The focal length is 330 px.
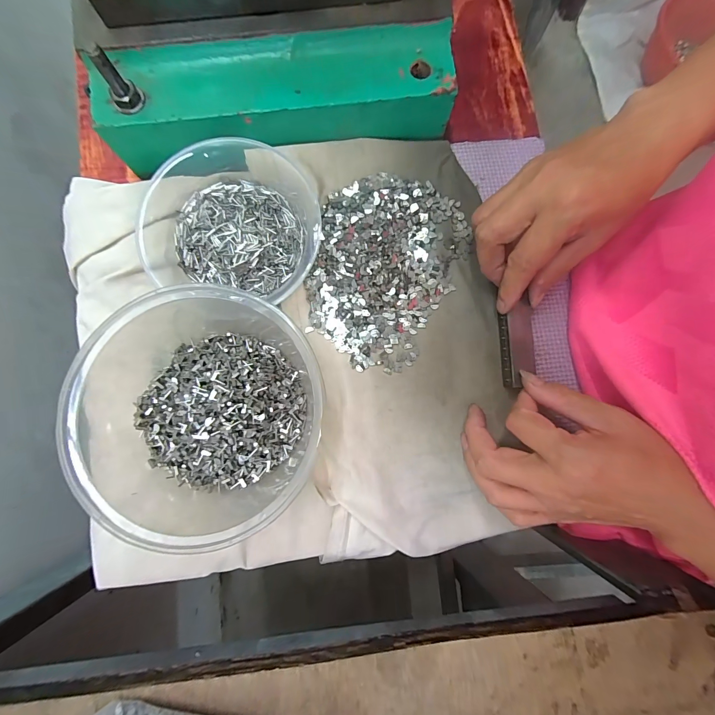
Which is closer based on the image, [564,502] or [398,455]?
[564,502]

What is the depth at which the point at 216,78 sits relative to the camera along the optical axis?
0.232 metres

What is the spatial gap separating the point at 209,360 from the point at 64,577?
337mm

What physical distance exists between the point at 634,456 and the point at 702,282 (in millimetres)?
106

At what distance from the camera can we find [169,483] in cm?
21.7

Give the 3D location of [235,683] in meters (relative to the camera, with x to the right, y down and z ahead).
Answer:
(-0.074, 0.199, 0.203)

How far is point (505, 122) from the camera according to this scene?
0.300 meters

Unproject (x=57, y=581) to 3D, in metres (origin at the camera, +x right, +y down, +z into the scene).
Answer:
(-0.311, 0.232, 0.345)

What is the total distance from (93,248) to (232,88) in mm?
161

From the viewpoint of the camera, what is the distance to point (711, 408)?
0.175m

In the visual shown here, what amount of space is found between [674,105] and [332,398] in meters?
0.280

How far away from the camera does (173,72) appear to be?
23.1 centimetres

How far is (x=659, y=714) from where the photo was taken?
0.678 feet

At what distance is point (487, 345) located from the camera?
0.261 m

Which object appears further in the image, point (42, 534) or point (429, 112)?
point (42, 534)

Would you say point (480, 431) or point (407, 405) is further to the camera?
point (407, 405)

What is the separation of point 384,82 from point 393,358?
198 millimetres

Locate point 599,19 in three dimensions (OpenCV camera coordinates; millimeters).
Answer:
(865, -1205, 1190)

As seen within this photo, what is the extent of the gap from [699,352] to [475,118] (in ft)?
0.843

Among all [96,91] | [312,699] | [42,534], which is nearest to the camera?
[312,699]

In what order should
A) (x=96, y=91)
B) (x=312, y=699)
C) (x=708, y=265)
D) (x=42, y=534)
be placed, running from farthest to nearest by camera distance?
(x=42, y=534) > (x=96, y=91) > (x=312, y=699) > (x=708, y=265)

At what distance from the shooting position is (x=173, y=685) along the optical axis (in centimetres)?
20.3

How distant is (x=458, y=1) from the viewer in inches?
12.38
